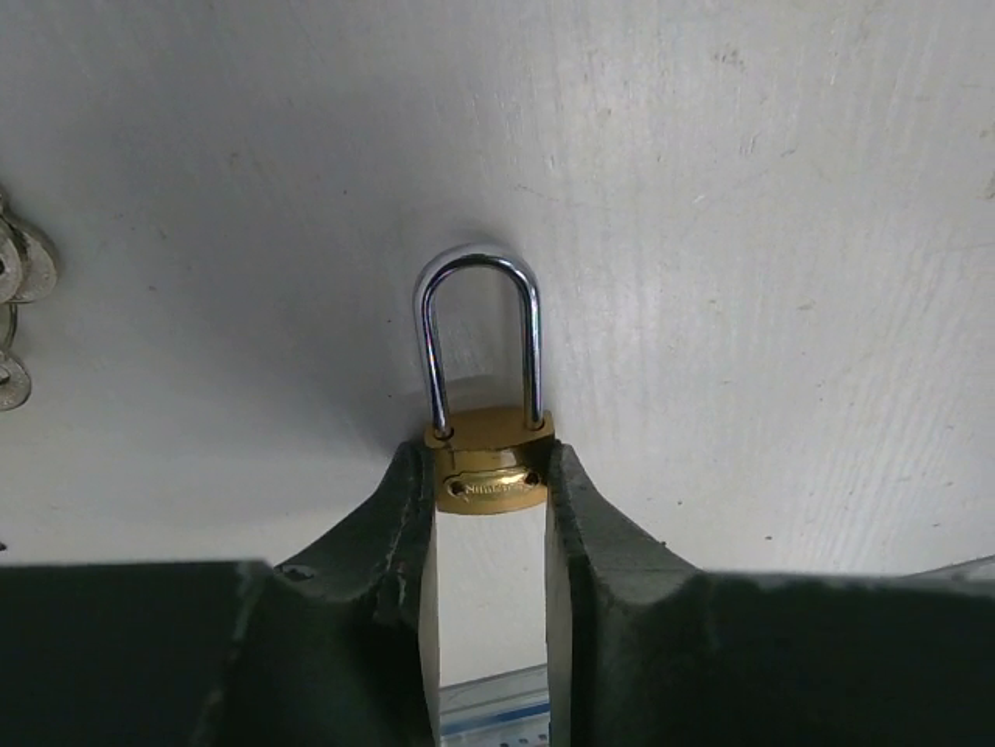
The width across the padlock near [492, 450] works out to 24 millimeters.
